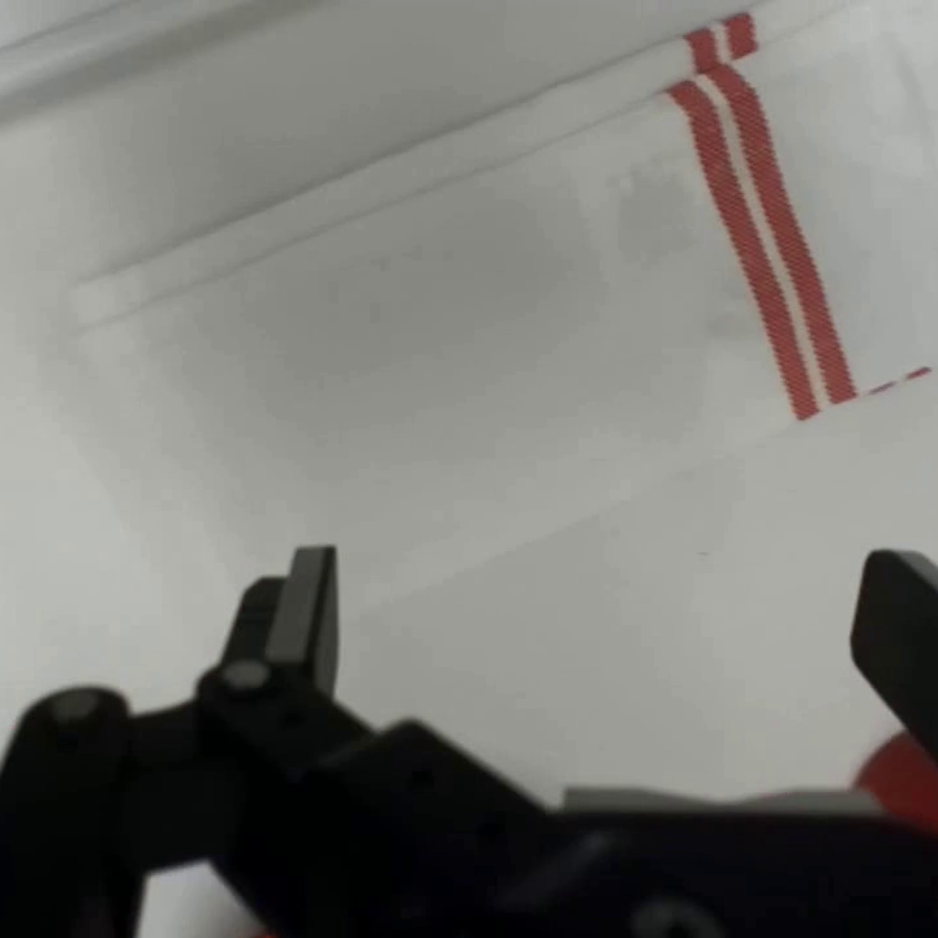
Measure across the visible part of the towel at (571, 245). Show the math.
True size ≈ 14.0 cm
Edges: (514, 107), (666, 474)
Size in the image = √((666 − 514)² + (474 − 107)²) = 397 px
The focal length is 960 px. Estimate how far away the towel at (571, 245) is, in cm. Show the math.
Depth = focal length × true size / size in the image = 960 × 14.0 / 397 = 33.9 cm
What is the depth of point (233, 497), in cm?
33.8
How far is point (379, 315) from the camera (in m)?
0.329
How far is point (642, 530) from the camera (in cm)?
35.6
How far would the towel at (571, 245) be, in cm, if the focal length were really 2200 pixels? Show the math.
Depth = focal length × true size / size in the image = 2200 × 14.0 / 397 = 77.6 cm
